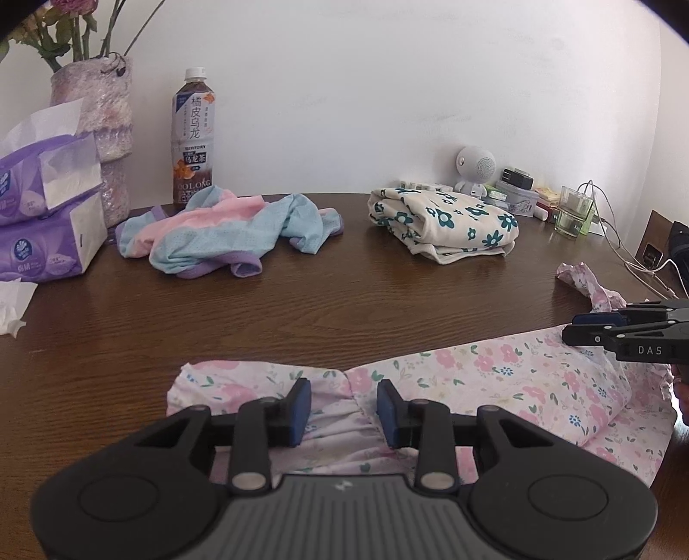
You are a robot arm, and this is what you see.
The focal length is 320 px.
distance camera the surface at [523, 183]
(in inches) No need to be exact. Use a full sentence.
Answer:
Looking through the camera, the surface at [523, 183] is about 24 inches away.
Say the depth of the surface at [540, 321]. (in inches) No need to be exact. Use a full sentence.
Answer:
Looking through the camera, the surface at [540, 321] is about 11 inches away.
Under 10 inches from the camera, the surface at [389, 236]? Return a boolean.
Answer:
false
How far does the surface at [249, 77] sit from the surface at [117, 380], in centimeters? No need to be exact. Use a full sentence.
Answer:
The actual distance between the surface at [117, 380] and the surface at [249, 77] is close to 46 centimeters.
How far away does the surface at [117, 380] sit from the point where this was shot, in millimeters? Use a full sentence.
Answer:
The surface at [117, 380] is at a depth of 158 millimeters.
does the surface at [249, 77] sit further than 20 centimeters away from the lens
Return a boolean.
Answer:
true
